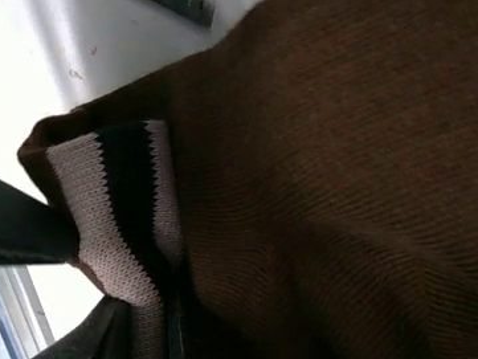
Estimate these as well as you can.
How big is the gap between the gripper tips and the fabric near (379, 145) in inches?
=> Approximately 3.3 inches
